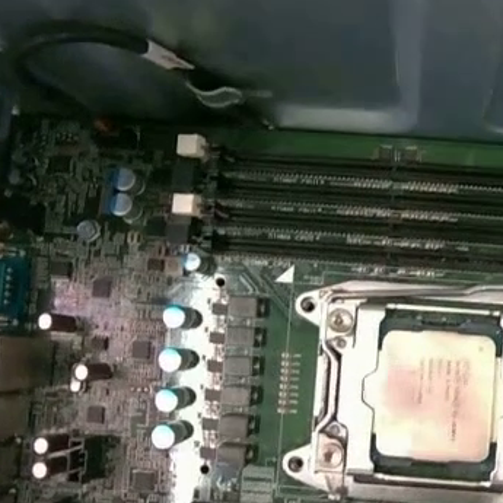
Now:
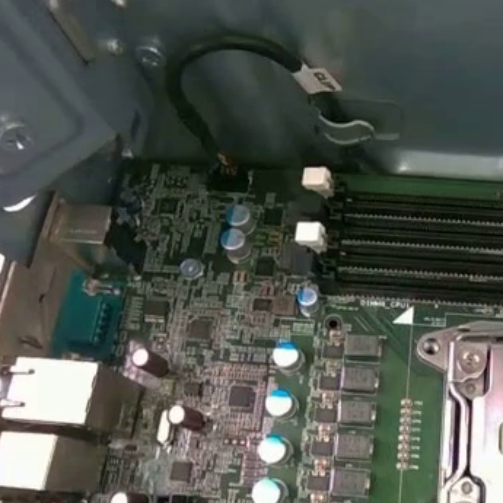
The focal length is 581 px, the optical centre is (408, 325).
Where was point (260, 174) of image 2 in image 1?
[146, 131]
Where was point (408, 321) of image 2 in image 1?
[289, 280]
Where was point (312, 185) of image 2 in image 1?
[186, 154]
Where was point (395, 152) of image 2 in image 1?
[275, 106]
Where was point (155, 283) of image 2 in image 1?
[57, 244]
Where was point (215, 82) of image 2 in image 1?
[68, 61]
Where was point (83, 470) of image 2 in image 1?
[9, 418]
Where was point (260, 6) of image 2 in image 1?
[85, 1]
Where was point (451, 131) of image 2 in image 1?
[321, 94]
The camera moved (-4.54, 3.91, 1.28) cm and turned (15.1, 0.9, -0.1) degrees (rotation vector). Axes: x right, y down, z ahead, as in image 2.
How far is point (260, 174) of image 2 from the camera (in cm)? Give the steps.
In image 1: (146, 131)
Lens distortion: small
Without the rotation = (146, 131) rotated by (-15.1, -0.9, 0.1) degrees = (149, 290)
Parallax in y = 290 - 174 = 116 px
Pixels from centre = 290 - 325 = -35 px
Depth = (focal length × move down - pixels from centre × move ahead) / parallax = (581 × 3.91 - (-35) × 1.28) / 116 = (2271.71 - (-44.8)) / 116 = 2316.51 / 116 = 20.0 cm
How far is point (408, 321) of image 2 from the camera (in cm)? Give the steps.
In image 1: (289, 280)
Lens distortion: small
Without the rotation = (289, 280) rotated by (-15.1, -0.9, 0.1) degrees = (278, 434)
Parallax in x = 278 - 408 = -130 px
Pixels from centre = 278 - 408 = -130 px
Depth = (focal length × move right - pixels from centre × move ahead) / parallax = (581 × (-4.54) - (-130) × 1.28) / (-130) = (-2637.74 - (-166.4)) / (-130) = -2471.34 / (-130) = 19.0 cm
